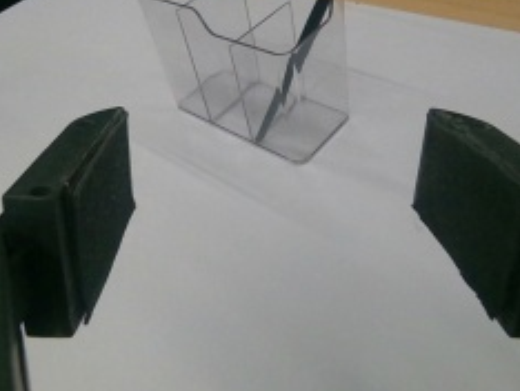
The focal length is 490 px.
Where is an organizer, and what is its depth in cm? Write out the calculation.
Position in the image: (225, 9)
Endpoints: (157, 43), (345, 75)
Apparent span = sqrt((345 - 157)**2 + (75 - 43)**2) = 191 px
Real span ~ 13.2 cm
Depth = focal length * real span / apparent span = 490 * 13.2 / 191 = 33.9 cm
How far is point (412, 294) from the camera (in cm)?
23.8
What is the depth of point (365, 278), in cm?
24.9
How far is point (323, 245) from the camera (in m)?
0.27
